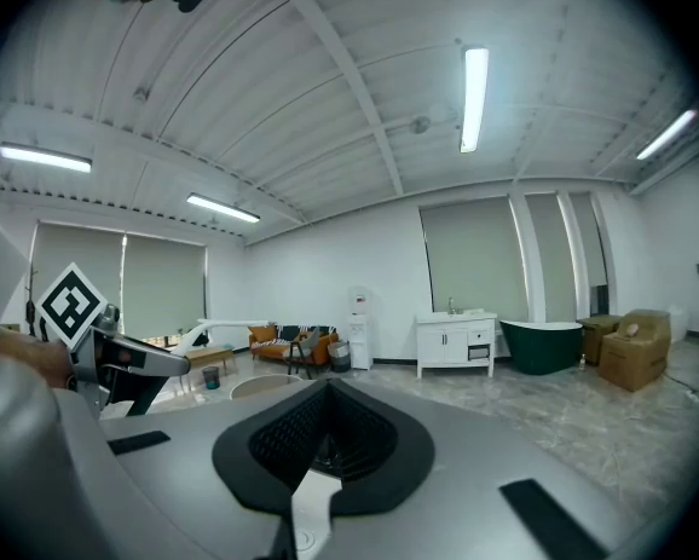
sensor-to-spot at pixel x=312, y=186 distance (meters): 2.5
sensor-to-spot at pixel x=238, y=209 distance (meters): 2.2
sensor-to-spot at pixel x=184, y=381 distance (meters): 1.8
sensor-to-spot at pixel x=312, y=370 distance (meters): 2.6
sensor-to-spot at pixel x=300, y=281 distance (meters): 3.5
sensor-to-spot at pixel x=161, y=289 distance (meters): 2.3
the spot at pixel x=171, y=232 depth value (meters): 2.4
